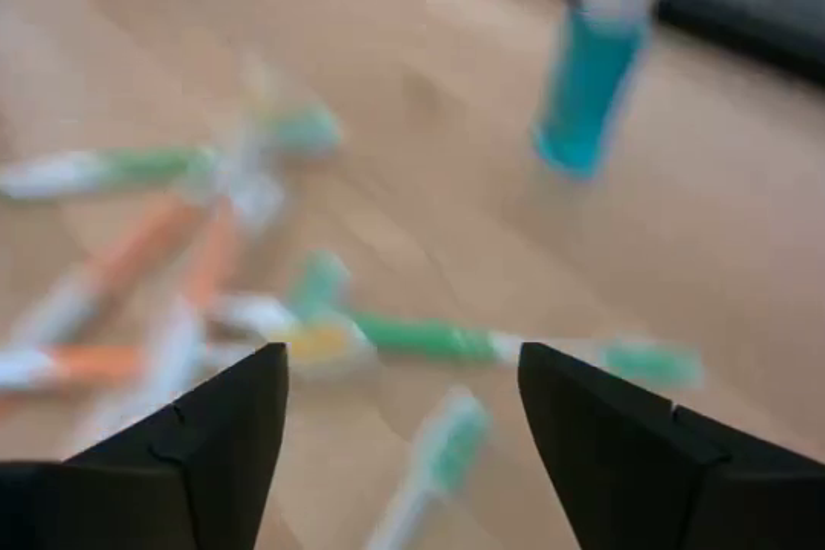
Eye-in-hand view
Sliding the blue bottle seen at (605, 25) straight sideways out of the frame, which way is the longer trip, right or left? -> left
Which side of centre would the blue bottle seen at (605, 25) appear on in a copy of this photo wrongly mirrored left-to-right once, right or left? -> left
